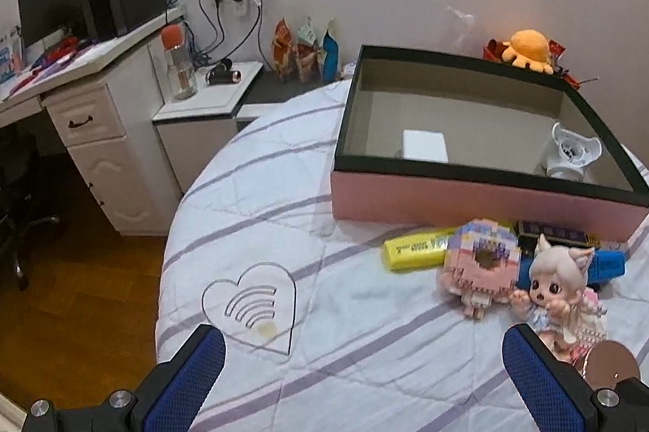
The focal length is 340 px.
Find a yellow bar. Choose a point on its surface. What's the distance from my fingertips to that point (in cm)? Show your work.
Where the fingertips would meet: at (360, 317), depth ≈ 13.1 cm
Yellow bar: at (413, 247), depth ≈ 23.0 cm
Ahead = object depth - fingertip depth = 23.0 - 13.1 = 9.9 cm
Right of the fingertips ≈ 3.6 cm
Down from the fingertips ≈ -2.3 cm
Straight-line distance = √(ahead² + right² + down²) = √(9.9² + 3.6² + (-2.3)²) = 10.8 cm
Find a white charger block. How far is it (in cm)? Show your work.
Pixel: (425, 145)
Opposite edges: (402, 143), (446, 147)
Apparent span = √((446 - 402)² + (147 - 143)²) = 44 px
Real span ≈ 3.9 cm
Distance from the camera = focal length · real span / apparent span = 340 · 3.9 / 44 = 30.1 cm
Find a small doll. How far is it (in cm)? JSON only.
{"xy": [559, 294], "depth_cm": 17.4}
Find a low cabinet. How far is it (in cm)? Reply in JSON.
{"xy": [201, 118], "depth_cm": 91.9}
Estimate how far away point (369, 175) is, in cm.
22.7
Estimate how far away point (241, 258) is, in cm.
22.9
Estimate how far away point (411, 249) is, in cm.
22.9
